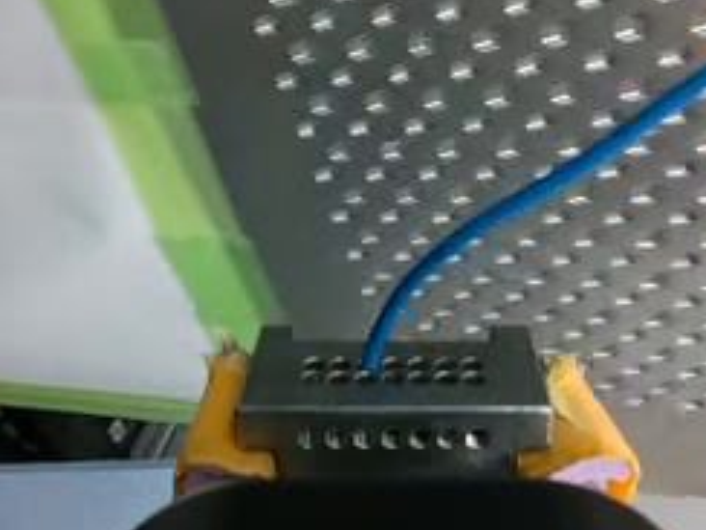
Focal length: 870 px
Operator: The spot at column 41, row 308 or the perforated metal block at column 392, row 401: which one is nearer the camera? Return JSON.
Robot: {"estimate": "perforated metal block at column 392, row 401"}
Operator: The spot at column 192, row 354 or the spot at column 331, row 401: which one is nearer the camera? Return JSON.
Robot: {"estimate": "spot at column 331, row 401"}
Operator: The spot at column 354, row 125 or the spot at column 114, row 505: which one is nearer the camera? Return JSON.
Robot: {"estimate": "spot at column 354, row 125"}
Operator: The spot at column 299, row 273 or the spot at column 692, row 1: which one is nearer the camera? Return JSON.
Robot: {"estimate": "spot at column 692, row 1"}
